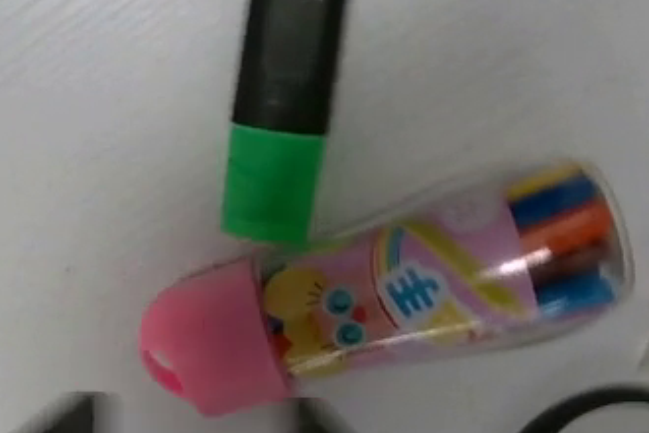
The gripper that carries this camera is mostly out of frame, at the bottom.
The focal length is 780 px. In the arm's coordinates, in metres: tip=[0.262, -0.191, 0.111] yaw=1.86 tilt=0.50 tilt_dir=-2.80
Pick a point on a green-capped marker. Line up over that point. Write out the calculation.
Green-capped marker: at (286, 24)
Going straight down, the gripper lands at: (210, 288)
Error right in the picture: about 0.020 m
Error up in the picture: about 0.069 m
Picture right, in the arm's axes = (cos(yaw), sin(yaw)) = (cos(1.86), sin(1.86)) = (-0.285, 0.958)
Picture up, in the arm's axes = (-sin(yaw), cos(yaw)) = (-0.958, -0.285)
Move = error right * picture right + error up * picture up = 0.020 * (-0.285, 0.958) + 0.069 * (-0.958, -0.285) = (-0.072, -0.001) m
Goal = tip + move = (0.262, -0.191) + (-0.072, -0.001) = (0.190, -0.192) m
Distance to move = sqrt((-0.072)^2 + (-0.001)^2) = 0.072 m
Lined up to begin with (within 0.02 m)? 0.072 >= 0.02, so no
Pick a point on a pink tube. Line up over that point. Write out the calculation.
Pink tube: at (394, 298)
Going straight down, the gripper lands at: (210, 288)
Error right in the picture: about 0.049 m
Error up in the picture: about 0.003 m
Picture right, in the arm's axes = (cos(yaw), sin(yaw)) = (cos(1.86), sin(1.86)) = (-0.285, 0.958)
Picture up, in the arm's axes = (-sin(yaw), cos(yaw)) = (-0.958, -0.285)
Move = error right * picture right + error up * picture up = 0.049 * (-0.285, 0.958) + 0.003 * (-0.958, -0.285) = (-0.017, 0.046) m
Goal = tip + move = (0.262, -0.191) + (-0.017, 0.046) = (0.245, -0.145) m
Distance to move = sqrt((-0.017)^2 + 0.046^2) = 0.049 m
Lined up to begin with (within 0.02 m)? 0.049 >= 0.02, so no
